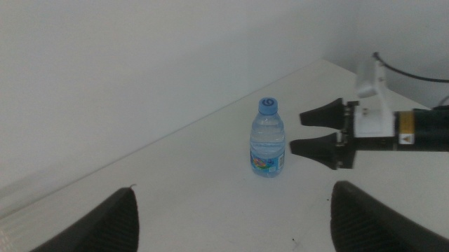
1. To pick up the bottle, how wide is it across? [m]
0.060 metres
